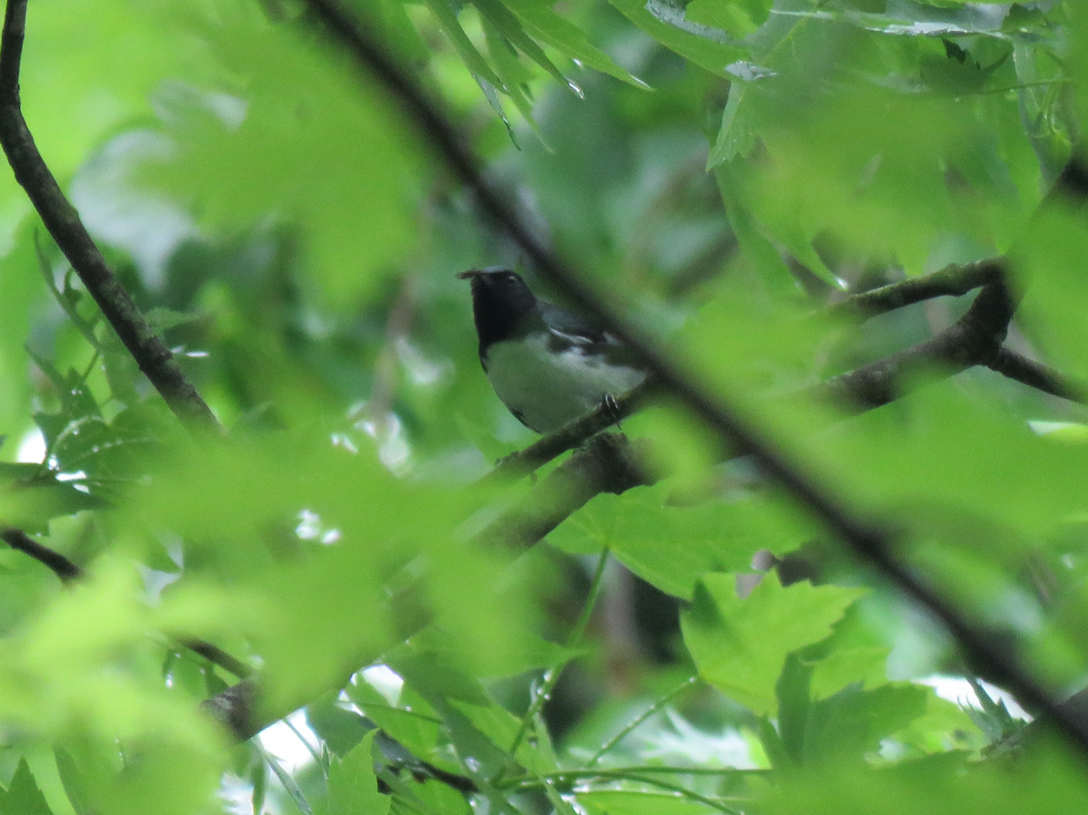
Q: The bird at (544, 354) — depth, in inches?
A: 20.8 inches
